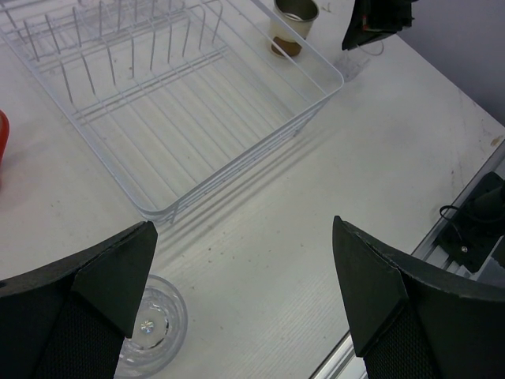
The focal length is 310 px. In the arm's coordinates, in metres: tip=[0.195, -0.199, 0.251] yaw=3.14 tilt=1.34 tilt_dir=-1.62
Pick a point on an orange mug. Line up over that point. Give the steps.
Orange mug: at (4, 142)
Going straight down, the gripper lands at: (207, 309)
Offset right in the image ≈ -0.247 m
Offset up in the image ≈ 0.169 m
Image right, in the arm's axes = (cos(yaw), sin(yaw)) = (cos(3.14), sin(3.14)) = (-1.000, 0.002)
Image up, in the arm's axes = (-sin(yaw), cos(yaw)) = (-0.002, -1.000)
Move = offset right * image right + offset up * image up = -0.247 * (-1.000, 0.002) + 0.169 * (-0.002, -1.000) = (0.247, -0.169) m
Goal = tip + move = (0.195, -0.199) + (0.247, -0.169) = (0.442, -0.368) m
Length of the move = sqrt(0.247^2 + (-0.169)^2) = 0.299 m
Lined up already (within 0.02 m)? 0.299 >= 0.02, so no
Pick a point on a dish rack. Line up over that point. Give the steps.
Dish rack: at (176, 90)
Going straight down, the gripper lands at: (207, 309)
Offset right in the image ≈ -0.073 m
Offset up in the image ≈ 0.316 m
Image right, in the arm's axes = (cos(yaw), sin(yaw)) = (cos(3.14), sin(3.14)) = (-1.000, 0.002)
Image up, in the arm's axes = (-sin(yaw), cos(yaw)) = (-0.002, -1.000)
Move = offset right * image right + offset up * image up = -0.073 * (-1.000, 0.002) + 0.316 * (-0.002, -1.000) = (0.072, -0.316) m
Goal = tip + move = (0.195, -0.199) + (0.072, -0.316) = (0.267, -0.515) m
Length of the move = sqrt(0.072^2 + (-0.316)^2) = 0.324 m
Lined up already (within 0.02 m)? 0.324 >= 0.02, so no
